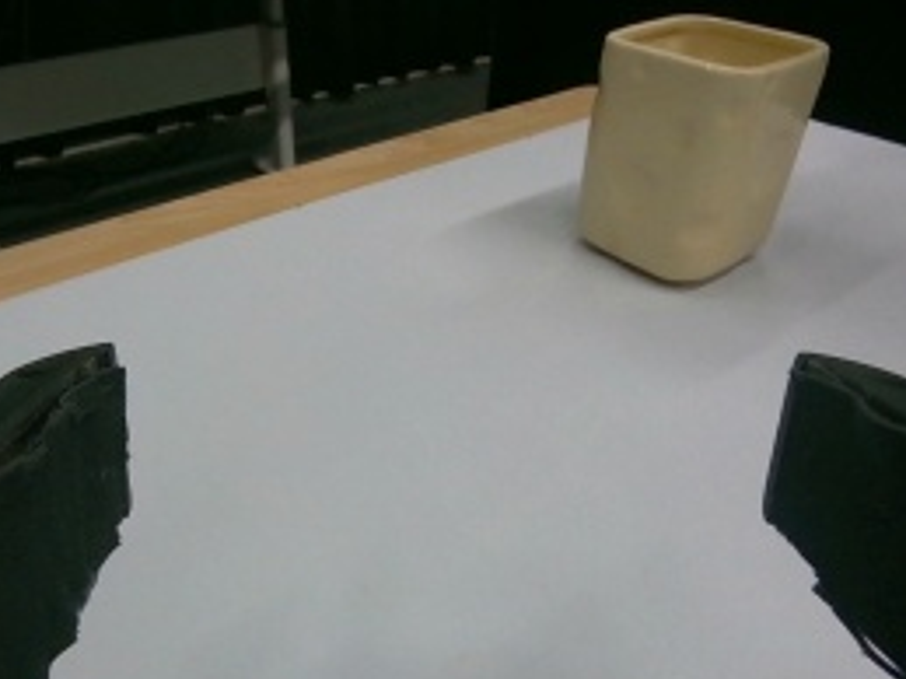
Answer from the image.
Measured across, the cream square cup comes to 3.8 in.
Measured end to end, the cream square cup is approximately 5.5 in.
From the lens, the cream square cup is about 12.9 in away.
